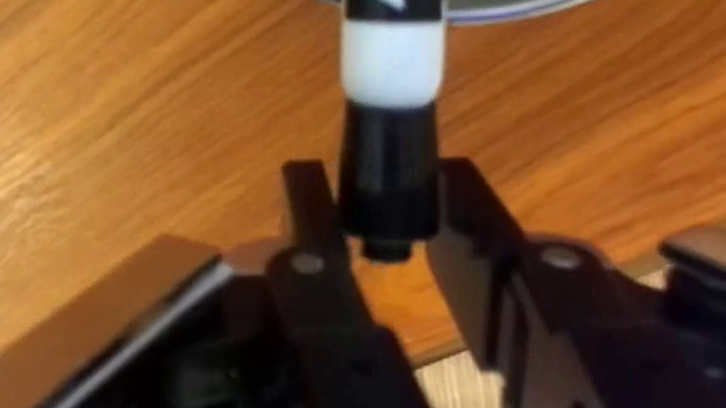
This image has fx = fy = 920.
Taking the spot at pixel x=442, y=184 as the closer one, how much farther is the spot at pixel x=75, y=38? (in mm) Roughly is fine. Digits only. 77
